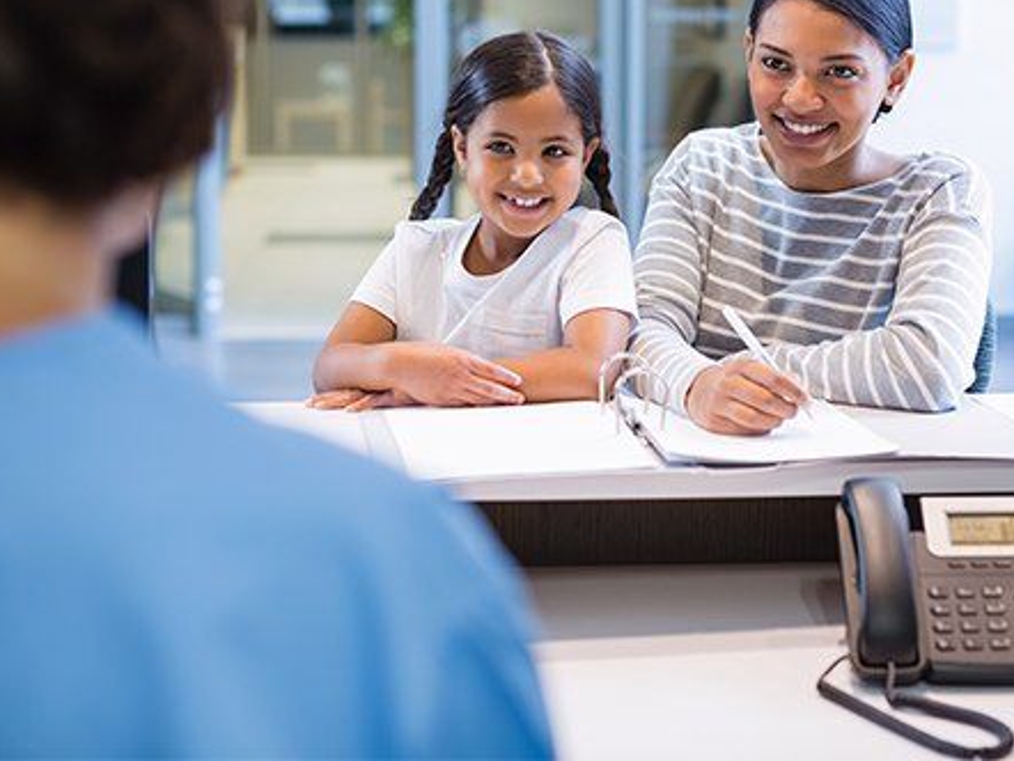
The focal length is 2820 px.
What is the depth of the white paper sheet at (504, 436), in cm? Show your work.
Opposite edges: (399, 453), (646, 443)
Actual size ≈ 18.7 cm
Size in the image = √((646 − 399)² + (453 − 443)²) = 247 px
Distance from the camera = focal length × actual size / size in the image = 2820 × 18.7 / 247 = 213.5 cm
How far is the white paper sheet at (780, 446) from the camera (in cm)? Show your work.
Opposite edges: (632, 432), (894, 444)
Actual size ≈ 19.7 cm
Size in the image = √((894 − 632)² + (444 − 432)²) = 262 px
Distance from the camera = focal length × actual size / size in the image = 2820 × 19.7 / 262 = 212.0 cm
